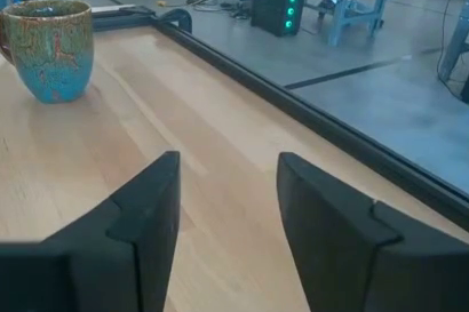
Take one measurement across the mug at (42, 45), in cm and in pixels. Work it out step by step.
Actual size ≈ 13.3 cm
Opposite edges: (40, 0), (46, 102)
Size in pixels = √((46 - 40)² + (102 - 0)²) = 102 px
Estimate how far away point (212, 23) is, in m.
3.778
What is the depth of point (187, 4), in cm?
376.7
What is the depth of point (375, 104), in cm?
240.4
